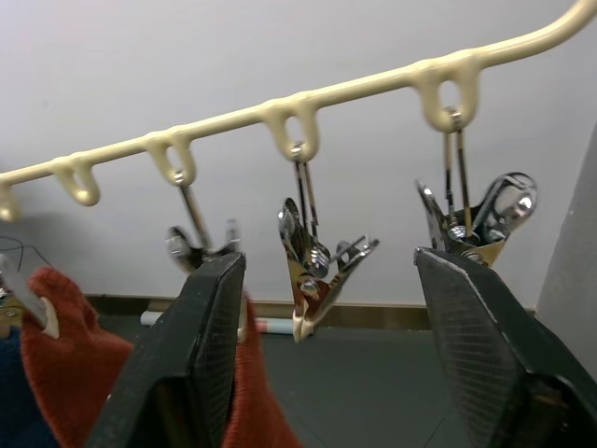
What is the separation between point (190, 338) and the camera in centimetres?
6.5

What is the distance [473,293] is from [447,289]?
1.3 cm

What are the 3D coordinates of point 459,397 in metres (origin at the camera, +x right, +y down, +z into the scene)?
(0.036, 0.039, 0.080)

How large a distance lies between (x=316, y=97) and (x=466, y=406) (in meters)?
0.130

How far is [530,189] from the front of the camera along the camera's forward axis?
0.515 ft

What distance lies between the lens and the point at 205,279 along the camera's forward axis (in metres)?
0.080

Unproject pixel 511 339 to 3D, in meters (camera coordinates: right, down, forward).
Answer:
(0.037, 0.021, 0.064)

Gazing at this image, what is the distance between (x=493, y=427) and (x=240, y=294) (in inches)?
2.43

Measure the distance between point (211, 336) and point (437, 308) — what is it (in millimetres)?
58

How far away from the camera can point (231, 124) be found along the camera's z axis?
182mm

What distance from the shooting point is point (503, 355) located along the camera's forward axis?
0.064m

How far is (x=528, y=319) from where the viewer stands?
6.8 cm

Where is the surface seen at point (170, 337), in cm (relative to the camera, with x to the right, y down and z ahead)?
(-2.3, 2.1, 6.6)

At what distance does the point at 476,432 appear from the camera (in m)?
0.071

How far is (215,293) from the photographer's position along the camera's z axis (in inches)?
2.99

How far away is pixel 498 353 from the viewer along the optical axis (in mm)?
65
